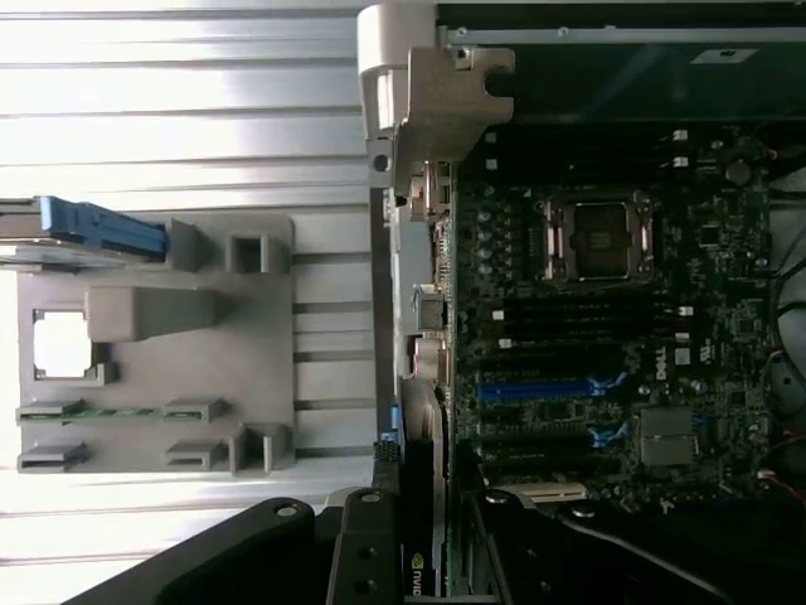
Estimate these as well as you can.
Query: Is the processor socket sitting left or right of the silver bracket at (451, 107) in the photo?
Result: right
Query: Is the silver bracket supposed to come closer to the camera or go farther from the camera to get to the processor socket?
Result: farther
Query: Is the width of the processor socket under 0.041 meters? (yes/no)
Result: No
